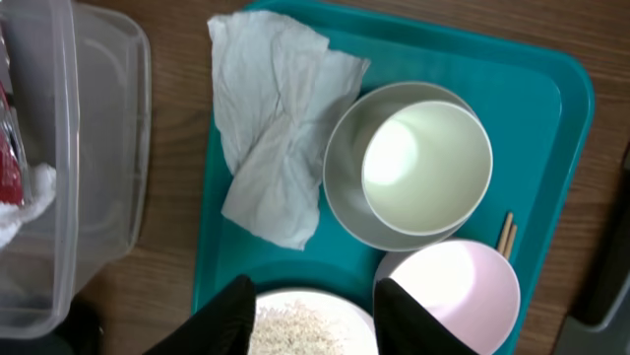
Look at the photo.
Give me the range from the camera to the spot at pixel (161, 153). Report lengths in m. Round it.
0.26

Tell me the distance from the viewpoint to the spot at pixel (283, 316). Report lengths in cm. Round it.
28

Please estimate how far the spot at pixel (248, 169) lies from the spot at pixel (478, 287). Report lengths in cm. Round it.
22

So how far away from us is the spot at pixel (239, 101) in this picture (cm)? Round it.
23

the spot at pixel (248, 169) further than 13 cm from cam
Yep.

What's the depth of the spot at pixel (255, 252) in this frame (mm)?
279

